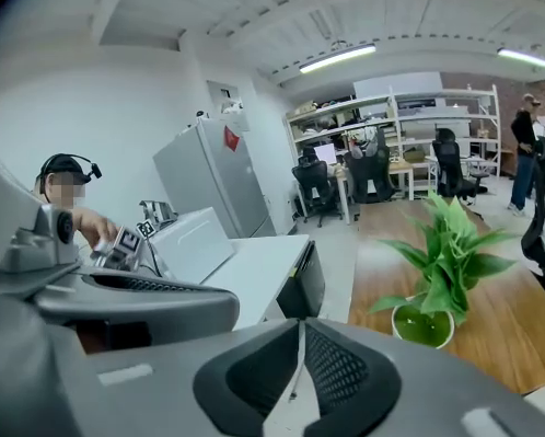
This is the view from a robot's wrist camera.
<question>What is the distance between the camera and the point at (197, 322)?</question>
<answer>~87 millimetres</answer>
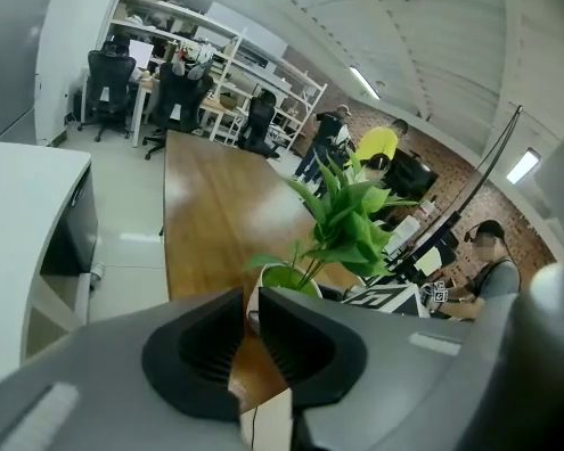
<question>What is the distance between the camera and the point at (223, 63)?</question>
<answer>~2040 millimetres</answer>
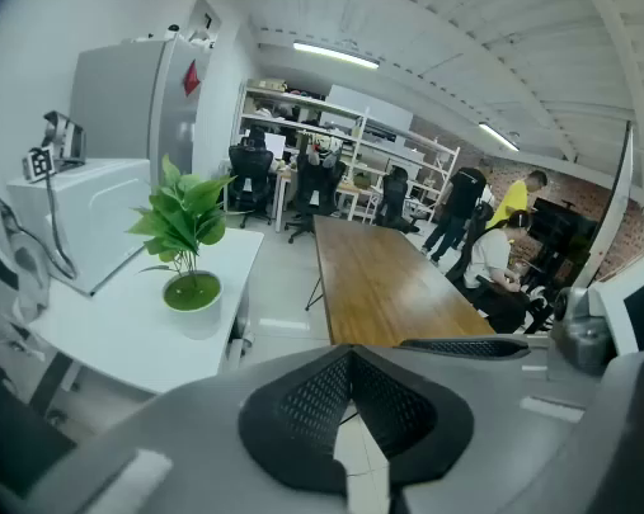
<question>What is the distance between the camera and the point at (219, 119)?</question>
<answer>~2103 millimetres</answer>
